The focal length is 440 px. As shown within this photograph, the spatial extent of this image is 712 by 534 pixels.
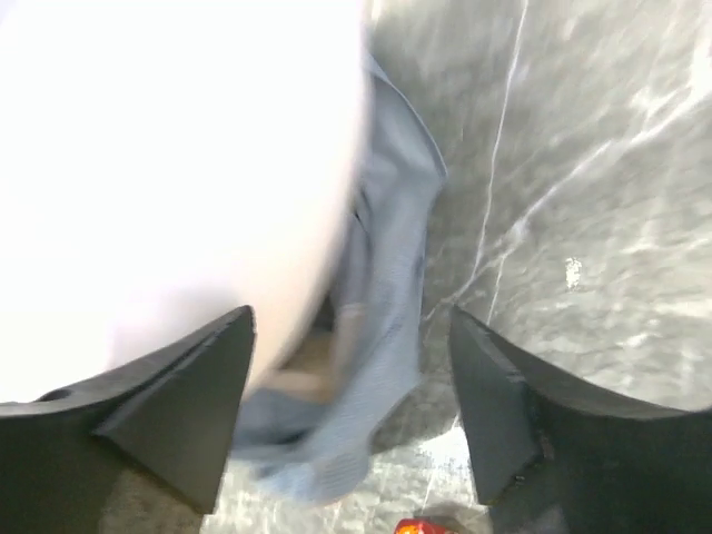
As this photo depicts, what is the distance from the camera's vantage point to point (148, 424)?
8.0 centimetres

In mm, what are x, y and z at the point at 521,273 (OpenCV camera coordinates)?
(114, 6, 319)

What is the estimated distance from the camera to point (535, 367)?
0.09m

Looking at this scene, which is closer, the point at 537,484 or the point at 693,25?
the point at 537,484

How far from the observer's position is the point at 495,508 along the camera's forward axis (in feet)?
0.32

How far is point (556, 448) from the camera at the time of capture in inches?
2.60

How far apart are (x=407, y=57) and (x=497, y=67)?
0.297 feet

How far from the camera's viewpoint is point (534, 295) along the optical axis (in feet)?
1.03

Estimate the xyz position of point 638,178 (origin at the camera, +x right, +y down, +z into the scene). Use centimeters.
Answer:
(17.5, -5.5, 27.7)

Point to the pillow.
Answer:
(167, 167)

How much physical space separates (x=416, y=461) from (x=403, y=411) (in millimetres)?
41

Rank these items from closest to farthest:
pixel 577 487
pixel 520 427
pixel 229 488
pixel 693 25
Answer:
pixel 577 487
pixel 520 427
pixel 693 25
pixel 229 488

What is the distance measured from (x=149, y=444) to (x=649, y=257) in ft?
0.96

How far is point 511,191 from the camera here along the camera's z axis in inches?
12.89

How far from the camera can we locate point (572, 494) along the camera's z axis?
63 millimetres

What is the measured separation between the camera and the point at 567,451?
6.2 cm

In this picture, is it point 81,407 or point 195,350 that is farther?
point 195,350

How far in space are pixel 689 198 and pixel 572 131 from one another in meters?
0.09
